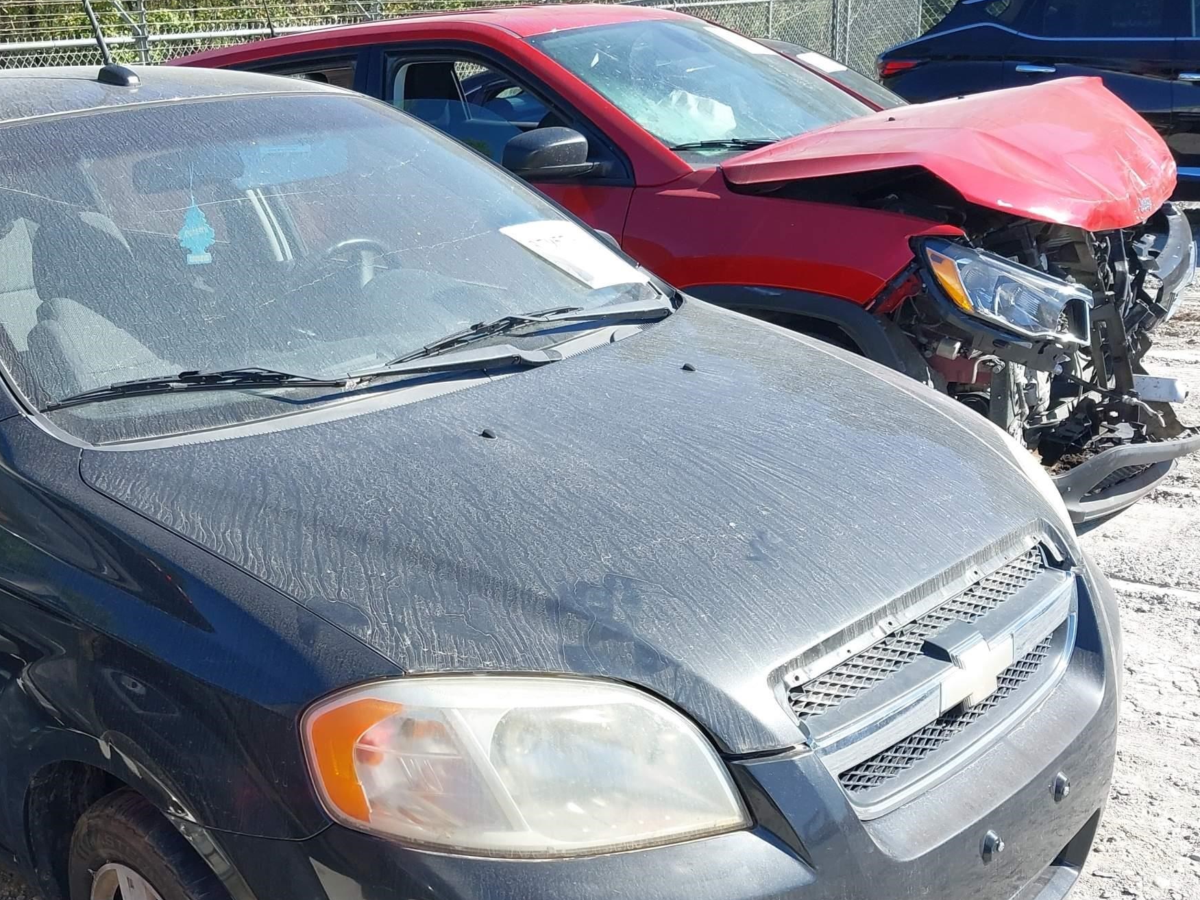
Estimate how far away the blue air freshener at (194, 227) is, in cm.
291.0
